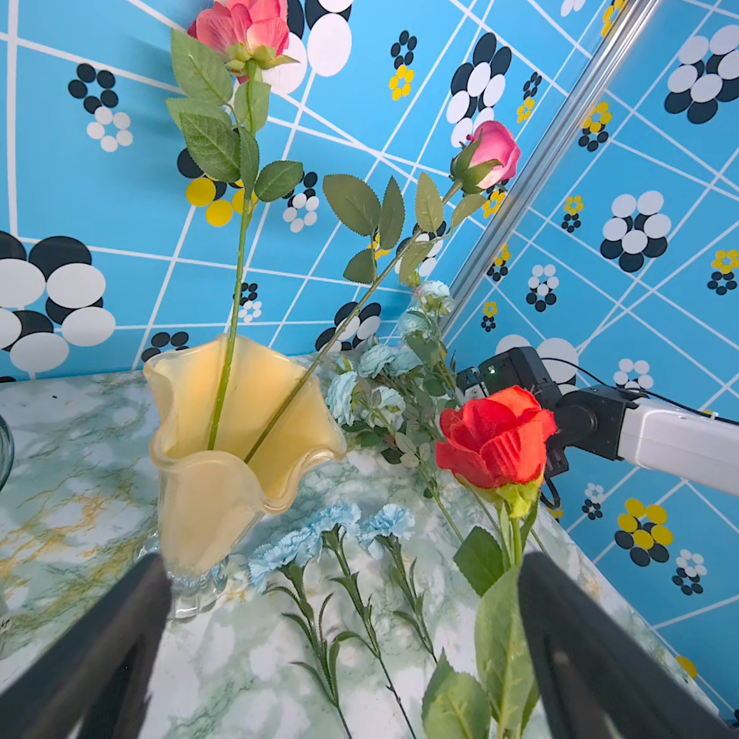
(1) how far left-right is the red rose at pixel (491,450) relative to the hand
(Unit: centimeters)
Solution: Laterally, the red rose at pixel (491,450) lies away from the gripper tips by 9.1cm to the right.
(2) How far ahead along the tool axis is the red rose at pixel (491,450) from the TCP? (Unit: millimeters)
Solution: The forward offset of the red rose at pixel (491,450) from the gripper's fingertips along the gripper's pointing direction is 131mm.
